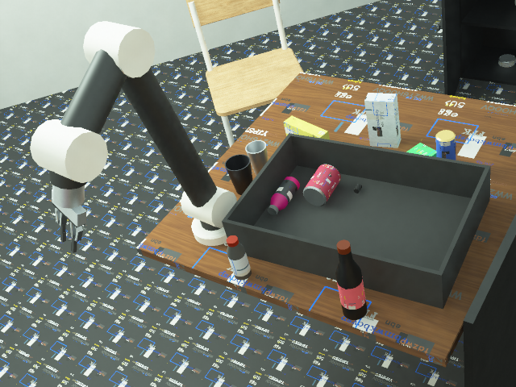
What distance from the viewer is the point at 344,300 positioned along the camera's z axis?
5.324 ft

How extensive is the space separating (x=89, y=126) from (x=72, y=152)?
0.276 ft

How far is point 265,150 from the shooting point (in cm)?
208.8

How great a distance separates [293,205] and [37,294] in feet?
5.232

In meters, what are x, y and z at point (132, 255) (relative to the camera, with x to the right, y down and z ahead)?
(-0.575, 0.287, 3.154)

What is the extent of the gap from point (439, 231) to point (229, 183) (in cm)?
67.5

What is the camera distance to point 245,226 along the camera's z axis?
181.3 cm

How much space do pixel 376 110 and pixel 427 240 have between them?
0.455 m

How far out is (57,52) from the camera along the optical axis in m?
4.310

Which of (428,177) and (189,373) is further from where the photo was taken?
(189,373)

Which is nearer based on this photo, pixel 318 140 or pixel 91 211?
pixel 318 140

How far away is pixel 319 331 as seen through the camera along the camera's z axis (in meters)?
2.618

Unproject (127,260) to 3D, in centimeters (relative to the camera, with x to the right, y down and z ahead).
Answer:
(-59.4, 30.7, 313.6)

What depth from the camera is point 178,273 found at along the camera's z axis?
3007 millimetres

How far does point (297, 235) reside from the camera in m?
1.916

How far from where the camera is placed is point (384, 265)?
1.632 m

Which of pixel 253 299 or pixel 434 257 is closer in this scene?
pixel 434 257
